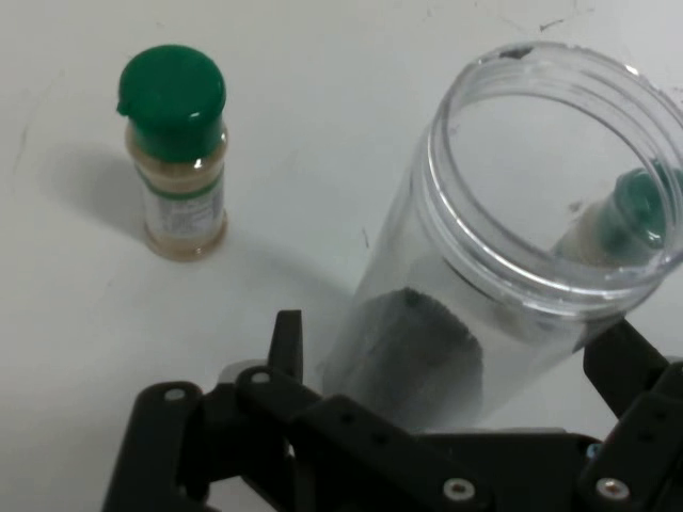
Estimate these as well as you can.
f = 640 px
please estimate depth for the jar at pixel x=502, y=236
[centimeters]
12.8
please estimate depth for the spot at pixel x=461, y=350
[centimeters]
16.5
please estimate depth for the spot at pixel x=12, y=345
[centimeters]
27.6
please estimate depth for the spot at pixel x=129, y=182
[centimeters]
32.1
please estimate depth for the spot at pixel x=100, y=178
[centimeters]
32.0
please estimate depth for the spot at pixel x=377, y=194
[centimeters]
34.0
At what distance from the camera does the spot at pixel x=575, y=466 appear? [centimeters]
10.7
